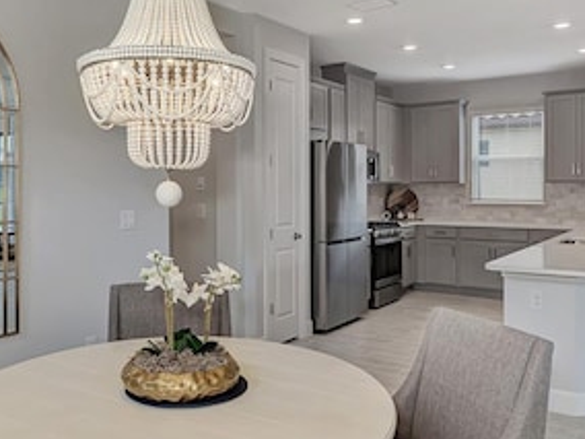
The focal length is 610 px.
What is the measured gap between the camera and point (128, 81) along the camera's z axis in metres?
1.72

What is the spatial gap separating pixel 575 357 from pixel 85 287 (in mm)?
2753

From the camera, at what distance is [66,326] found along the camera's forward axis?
10.6 feet

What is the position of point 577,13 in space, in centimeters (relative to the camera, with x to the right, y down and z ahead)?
(210, -154, 459)

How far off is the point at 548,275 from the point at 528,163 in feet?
14.1

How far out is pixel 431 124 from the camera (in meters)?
7.64

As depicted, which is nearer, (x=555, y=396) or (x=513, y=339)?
(x=513, y=339)

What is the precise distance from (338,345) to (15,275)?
2.80 m

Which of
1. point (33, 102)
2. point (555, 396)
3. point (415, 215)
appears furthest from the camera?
point (415, 215)

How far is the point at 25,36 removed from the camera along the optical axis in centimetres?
298

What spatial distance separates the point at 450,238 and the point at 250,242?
353 centimetres

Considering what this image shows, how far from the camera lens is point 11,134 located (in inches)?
115

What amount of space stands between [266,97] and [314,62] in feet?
6.28

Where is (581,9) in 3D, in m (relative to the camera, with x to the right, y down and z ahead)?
(2.08, -1.53, 4.48)

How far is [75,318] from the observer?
3.27 m

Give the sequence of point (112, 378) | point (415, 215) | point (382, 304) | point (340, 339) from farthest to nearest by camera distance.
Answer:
point (415, 215) > point (382, 304) > point (340, 339) > point (112, 378)

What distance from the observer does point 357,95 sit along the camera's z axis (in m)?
6.44

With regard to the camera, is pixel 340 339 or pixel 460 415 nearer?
pixel 460 415

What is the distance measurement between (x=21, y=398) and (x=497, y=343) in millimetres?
1295

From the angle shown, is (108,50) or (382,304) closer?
(108,50)

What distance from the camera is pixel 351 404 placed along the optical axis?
1652 millimetres

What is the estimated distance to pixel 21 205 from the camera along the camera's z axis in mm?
2979

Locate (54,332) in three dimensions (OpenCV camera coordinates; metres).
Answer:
(-1.24, 0.58, 3.17)
